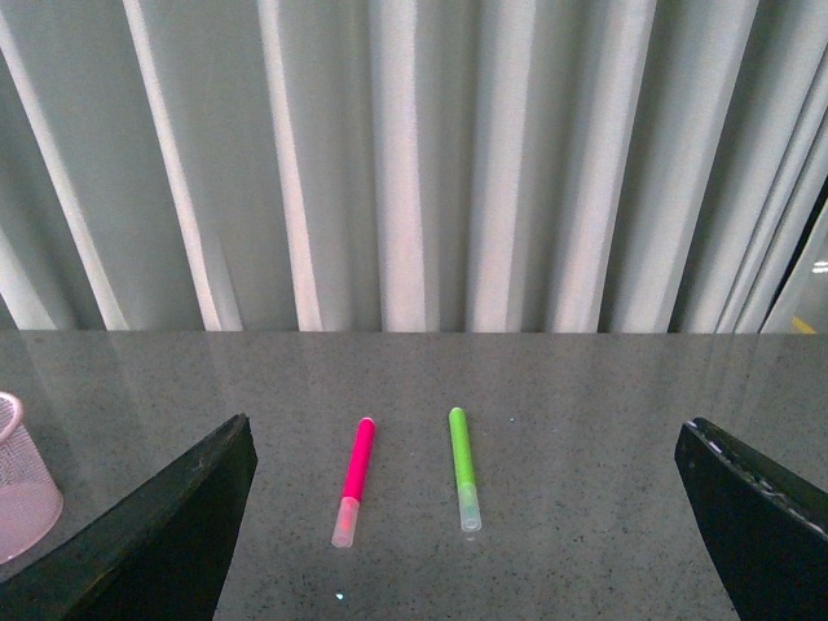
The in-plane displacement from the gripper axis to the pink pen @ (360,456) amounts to 57 mm left and 266 mm down.
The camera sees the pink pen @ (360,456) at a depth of 457 mm.
